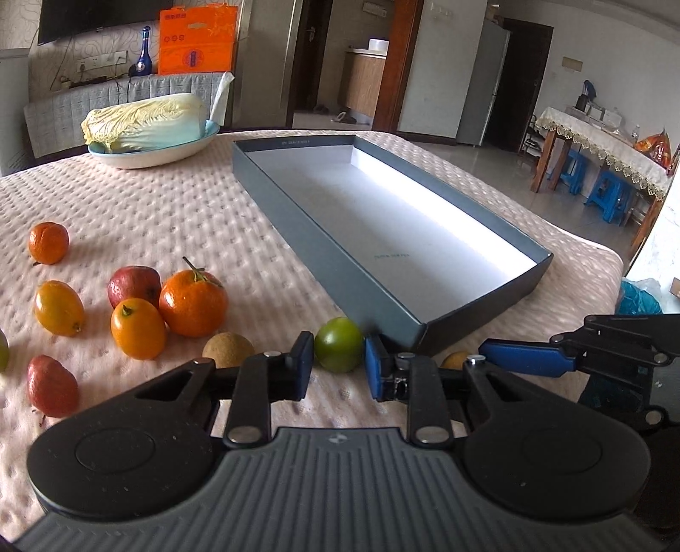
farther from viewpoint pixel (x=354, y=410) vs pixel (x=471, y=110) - Pixel (x=471, y=110).
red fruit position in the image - (x=134, y=285)
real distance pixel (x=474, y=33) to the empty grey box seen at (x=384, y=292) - 335.7 centimetres.
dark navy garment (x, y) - Not in this picture.
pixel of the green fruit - (x=338, y=345)
